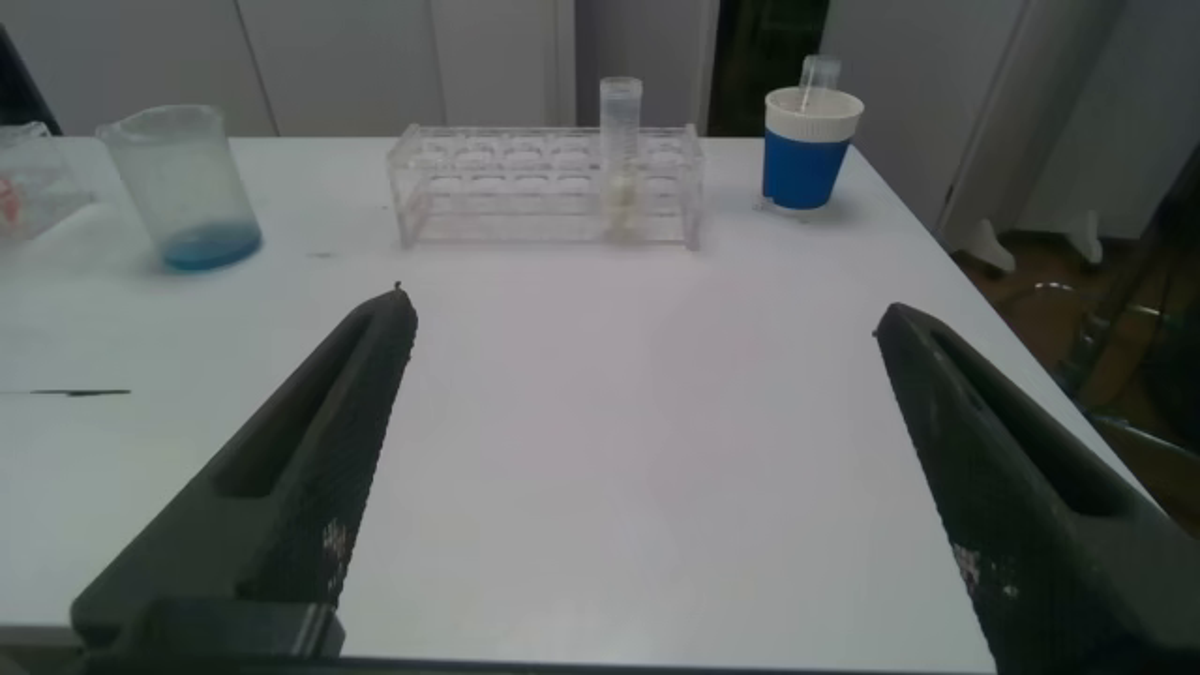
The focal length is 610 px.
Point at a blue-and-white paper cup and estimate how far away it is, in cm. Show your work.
Position in the image: (810, 134)
Edges: (811, 209), (815, 91)
Apparent size = sqrt((815 - 811)^2 + (209 - 91)^2) = 118 px
Real size ≈ 9.6 cm
Distance = focal length * real size / apparent size = 610 * 9.6 / 118 = 49.6 cm
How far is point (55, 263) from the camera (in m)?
0.47
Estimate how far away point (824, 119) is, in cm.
46.9
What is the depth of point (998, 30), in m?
1.31
